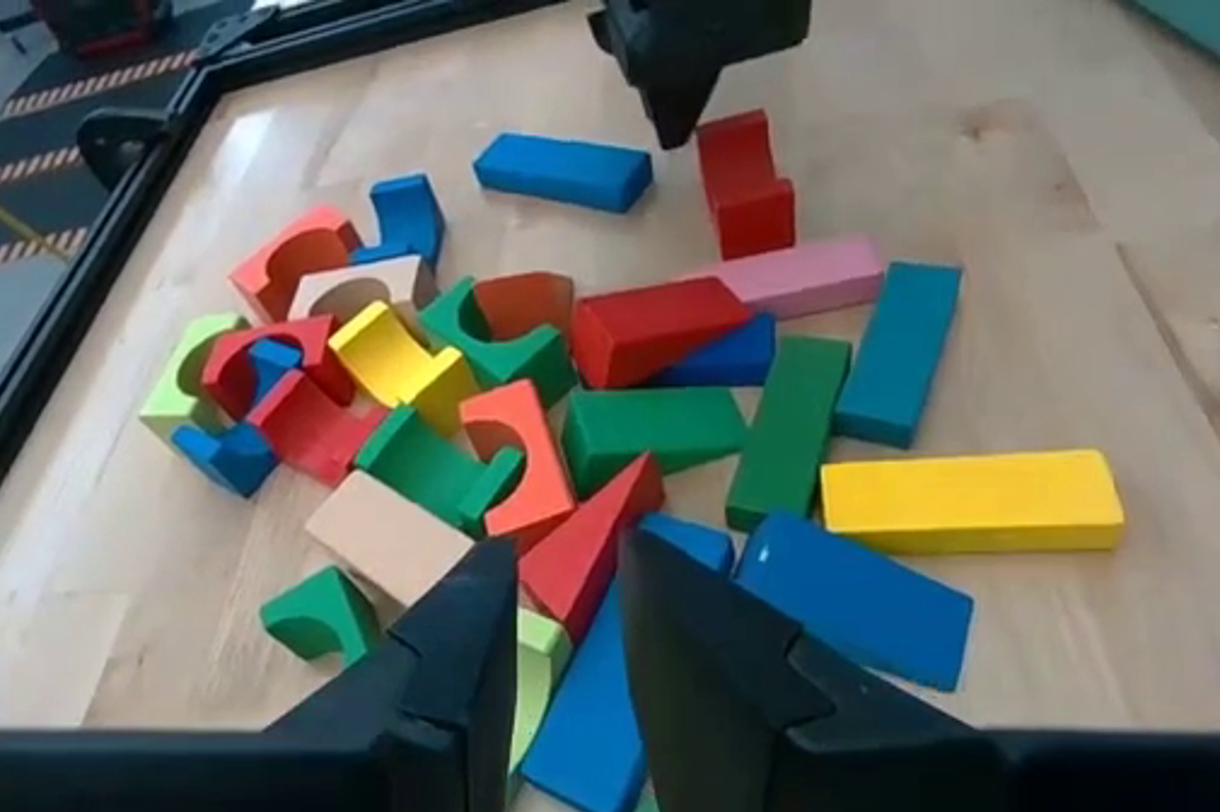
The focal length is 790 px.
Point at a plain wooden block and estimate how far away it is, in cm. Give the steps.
Position in the image: (387, 540)
Edges: (359, 576), (410, 503)
Apparent span = sqrt((410 - 359)^2 + (576 - 503)^2) = 89 px
Physical span ≈ 2.9 cm
Depth = focal length * physical span / apparent span = 790 * 2.9 / 89 = 25.7 cm
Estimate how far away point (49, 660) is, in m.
0.31
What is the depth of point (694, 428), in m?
0.27
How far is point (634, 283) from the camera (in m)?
0.34
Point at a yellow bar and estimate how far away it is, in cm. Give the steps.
Position in the image: (1006, 503)
Edges: (971, 457), (973, 552)
Apparent span = sqrt((973 - 971)^2 + (552 - 457)^2) = 95 px
Physical span ≈ 2.8 cm
Depth = focal length * physical span / apparent span = 790 * 2.8 / 95 = 23.3 cm
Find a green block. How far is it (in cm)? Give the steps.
Position in the image: (779, 455)
Edges: (753, 423), (824, 446)
Apparent span = sqrt((824 - 753)^2 + (446 - 423)^2) = 75 px
Physical span ≈ 2.3 cm
Depth = focal length * physical span / apparent span = 790 * 2.3 / 75 = 24.2 cm
